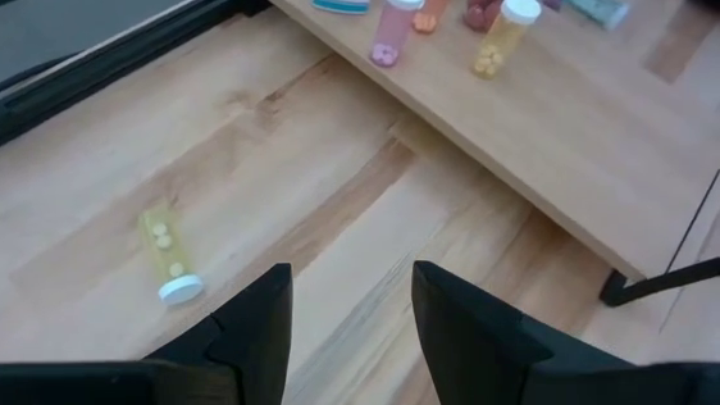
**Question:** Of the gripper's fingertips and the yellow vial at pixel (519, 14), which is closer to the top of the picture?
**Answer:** The yellow vial at pixel (519, 14)

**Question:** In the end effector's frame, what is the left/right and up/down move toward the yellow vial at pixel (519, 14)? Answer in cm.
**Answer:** Right: 13.1 cm and up: 8.5 cm

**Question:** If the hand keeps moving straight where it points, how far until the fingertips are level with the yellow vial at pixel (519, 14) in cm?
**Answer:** 21.7 cm

